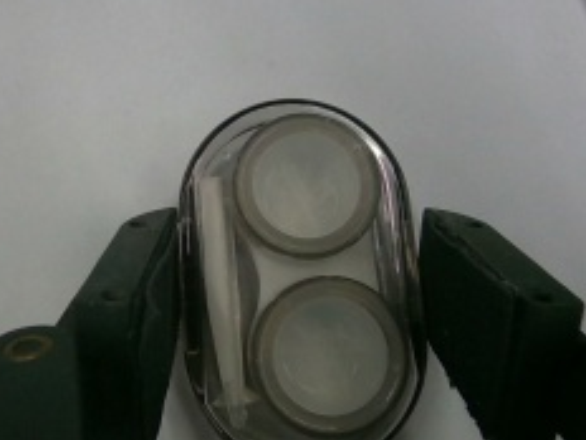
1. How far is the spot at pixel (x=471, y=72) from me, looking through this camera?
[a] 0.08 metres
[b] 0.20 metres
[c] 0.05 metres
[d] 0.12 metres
d
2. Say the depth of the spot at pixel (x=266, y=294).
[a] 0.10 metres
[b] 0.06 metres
a
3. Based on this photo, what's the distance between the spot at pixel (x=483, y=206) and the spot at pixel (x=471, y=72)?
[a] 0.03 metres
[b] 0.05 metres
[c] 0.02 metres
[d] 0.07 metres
a
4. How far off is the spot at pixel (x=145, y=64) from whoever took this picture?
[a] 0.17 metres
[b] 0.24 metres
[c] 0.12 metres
c
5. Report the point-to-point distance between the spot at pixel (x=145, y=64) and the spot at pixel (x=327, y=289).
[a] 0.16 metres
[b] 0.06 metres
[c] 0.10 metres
b
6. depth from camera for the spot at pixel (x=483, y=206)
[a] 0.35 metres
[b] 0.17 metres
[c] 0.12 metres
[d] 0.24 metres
c
